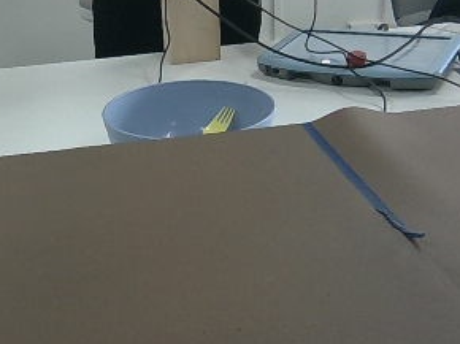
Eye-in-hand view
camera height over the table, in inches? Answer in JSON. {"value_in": 11.4}
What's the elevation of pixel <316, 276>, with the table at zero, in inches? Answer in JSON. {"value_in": 0.0}
